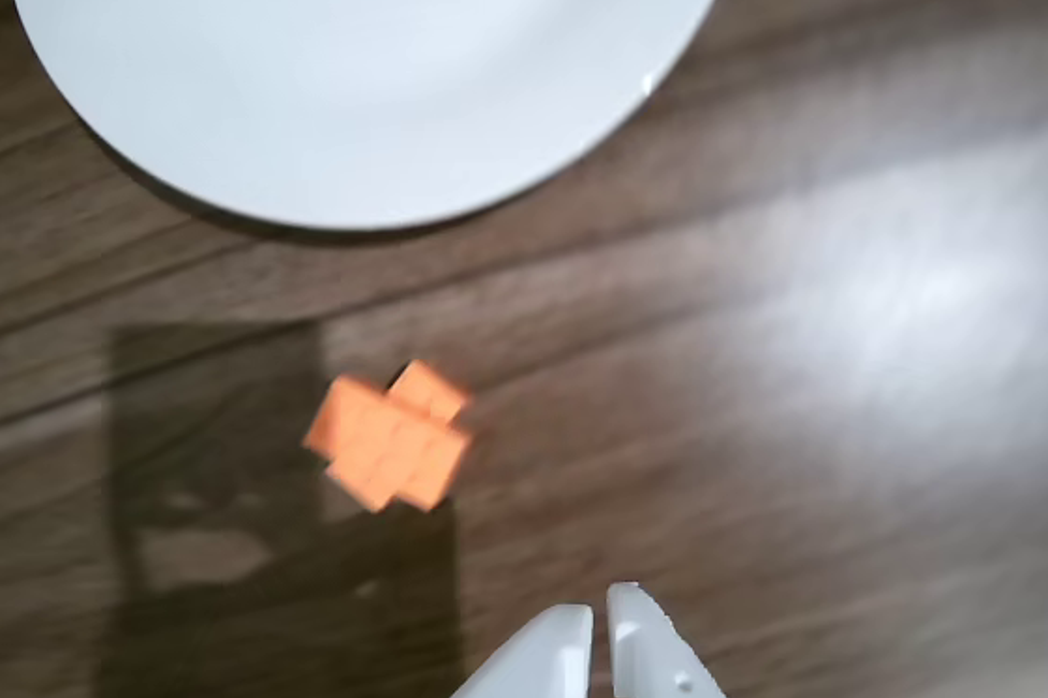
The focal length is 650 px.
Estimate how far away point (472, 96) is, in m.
0.166
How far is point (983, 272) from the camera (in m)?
0.162
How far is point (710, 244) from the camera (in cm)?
16.9
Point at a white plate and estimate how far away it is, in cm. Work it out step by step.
Position in the image: (356, 30)
Edge pixels: (38, 57), (678, 57)
Span in pixels = 678 − 38 = 640 px
Actual span ≈ 16.3 cm
Distance from the camera = focal length × actual span / span in pixels = 650 × 16.3 / 640 = 16.6 cm
